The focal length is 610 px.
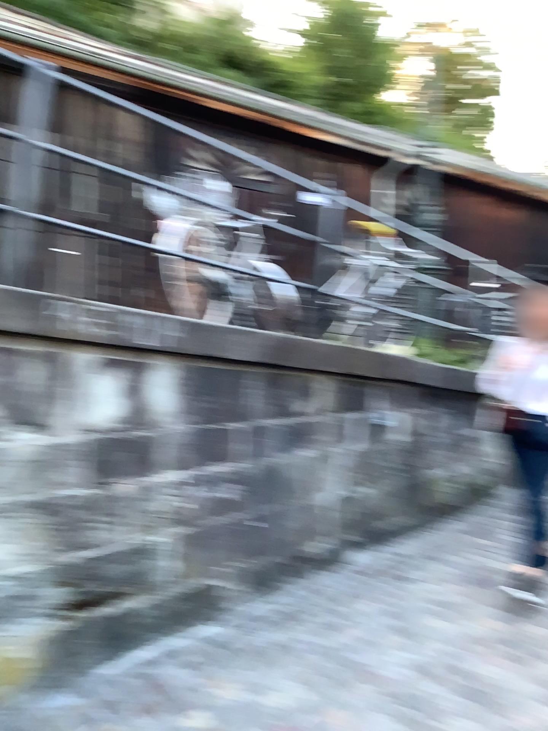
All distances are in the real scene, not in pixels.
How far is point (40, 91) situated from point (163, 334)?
1.13 m

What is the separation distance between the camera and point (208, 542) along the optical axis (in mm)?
3088

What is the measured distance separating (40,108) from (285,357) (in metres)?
1.72

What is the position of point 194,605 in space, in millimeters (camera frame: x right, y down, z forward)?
(-394, 1238, 3033)

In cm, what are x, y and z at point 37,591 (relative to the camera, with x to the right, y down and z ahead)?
(-95, 94, 244)

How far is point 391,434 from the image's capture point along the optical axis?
168 inches

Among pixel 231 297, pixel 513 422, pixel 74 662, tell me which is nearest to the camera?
pixel 74 662

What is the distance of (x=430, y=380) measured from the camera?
14.5 ft

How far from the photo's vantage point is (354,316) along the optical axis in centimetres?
455

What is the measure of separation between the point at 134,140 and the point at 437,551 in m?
3.10

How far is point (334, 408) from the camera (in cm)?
382

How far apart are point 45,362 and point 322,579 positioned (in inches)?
82.4

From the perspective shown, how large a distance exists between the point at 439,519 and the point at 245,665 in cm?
227

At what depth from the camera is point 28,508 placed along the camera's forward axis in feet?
7.89

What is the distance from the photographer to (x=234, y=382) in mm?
3209

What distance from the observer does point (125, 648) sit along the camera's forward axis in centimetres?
275

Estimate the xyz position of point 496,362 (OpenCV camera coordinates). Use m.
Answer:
(1.33, 0.03, 3.60)

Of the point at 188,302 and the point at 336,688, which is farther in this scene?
the point at 188,302

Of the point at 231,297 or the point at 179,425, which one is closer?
the point at 179,425

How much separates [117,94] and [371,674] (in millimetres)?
2836

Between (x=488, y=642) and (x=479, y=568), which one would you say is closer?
(x=488, y=642)

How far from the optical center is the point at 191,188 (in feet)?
11.7

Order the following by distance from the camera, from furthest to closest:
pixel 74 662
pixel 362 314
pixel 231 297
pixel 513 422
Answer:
pixel 362 314
pixel 231 297
pixel 513 422
pixel 74 662
